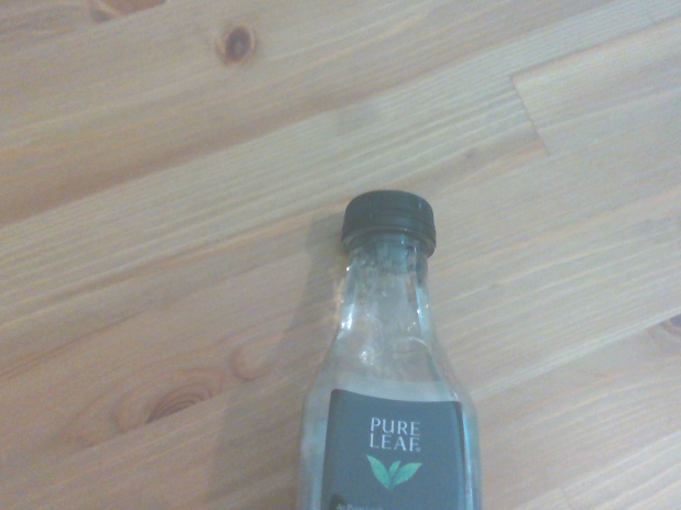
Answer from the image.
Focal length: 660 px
How far back from the bottle @ (387, 364) is point (454, 336) along the optical axis in metres? Answer in a sentence. Answer "not visible" if you can't see it. Along the optical axis, point (454, 336) is offset behind the bottle @ (387, 364) by 0.059m.
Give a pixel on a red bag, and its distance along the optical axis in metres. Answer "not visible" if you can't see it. not visible
